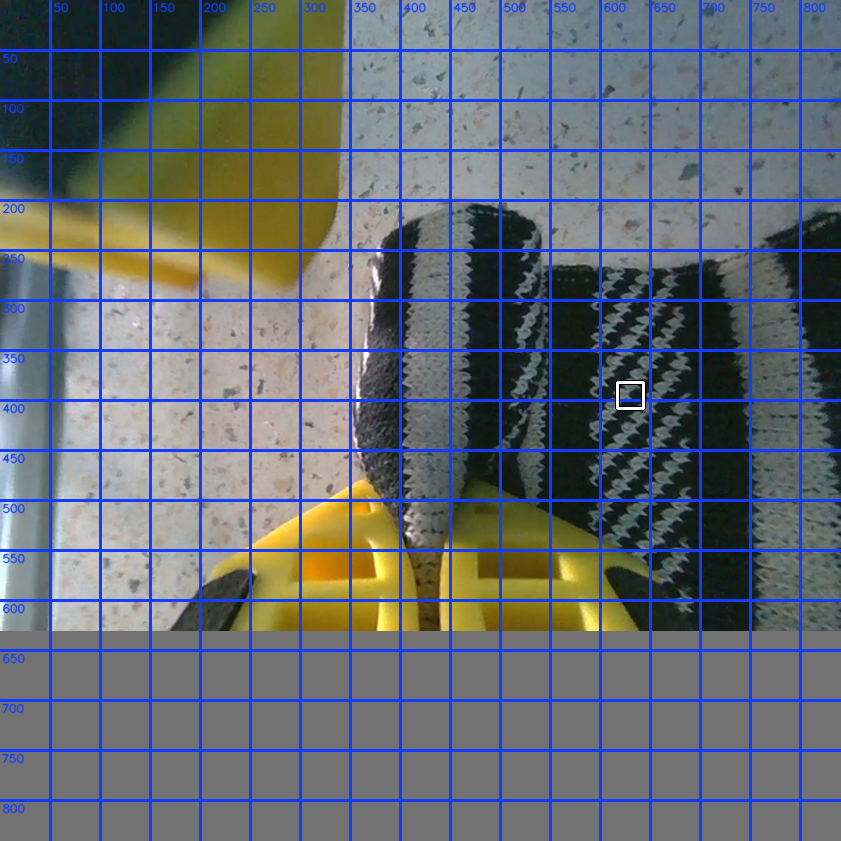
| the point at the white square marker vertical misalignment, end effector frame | 0.7 inches up |
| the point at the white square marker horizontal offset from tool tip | 1.4 inches to the right |
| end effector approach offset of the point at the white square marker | 0.4 inches |
